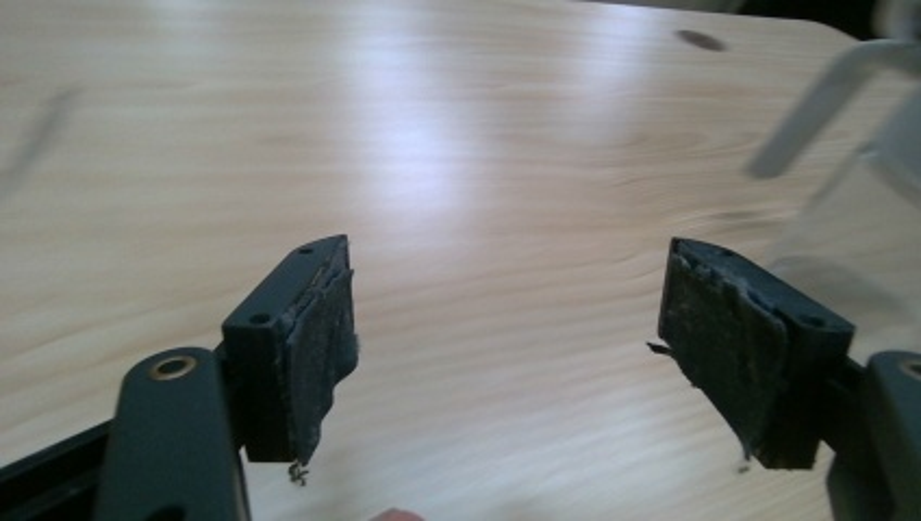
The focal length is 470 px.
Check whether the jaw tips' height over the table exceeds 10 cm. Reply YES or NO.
NO

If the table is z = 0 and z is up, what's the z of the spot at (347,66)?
about 0.0 cm

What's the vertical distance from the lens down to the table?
about 13.1 cm

